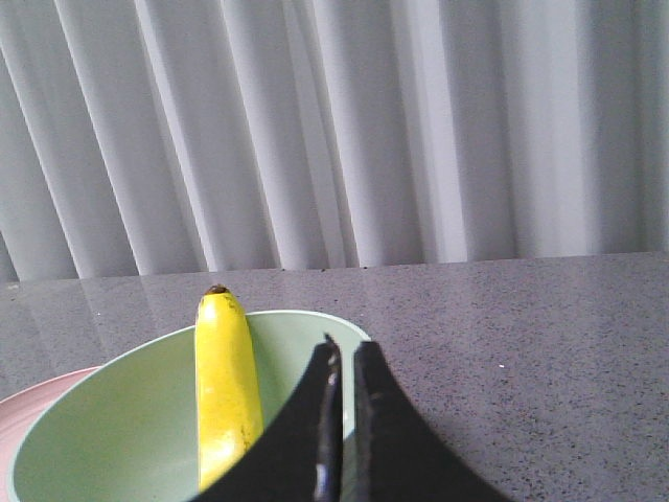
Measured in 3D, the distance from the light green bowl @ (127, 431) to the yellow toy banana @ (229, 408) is 2.9in.
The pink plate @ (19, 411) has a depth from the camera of 18.8in.
